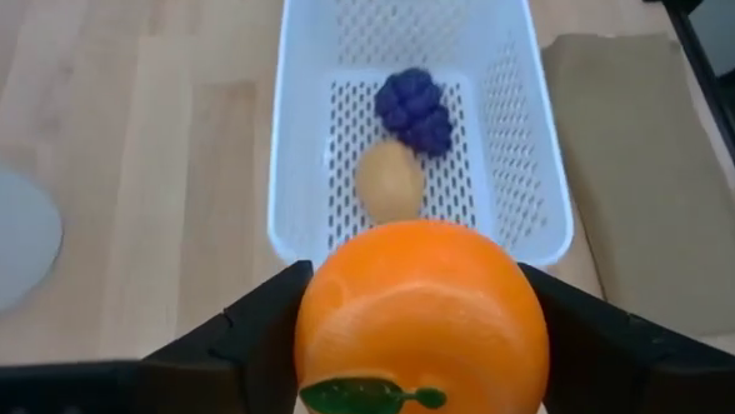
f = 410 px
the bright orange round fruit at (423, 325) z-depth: 3 inches
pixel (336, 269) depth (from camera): 3 inches
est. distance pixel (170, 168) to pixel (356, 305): 10 inches
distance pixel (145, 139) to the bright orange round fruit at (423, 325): 12 inches
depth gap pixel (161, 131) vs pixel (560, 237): 4 inches
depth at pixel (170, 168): 12 inches
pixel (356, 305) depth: 3 inches
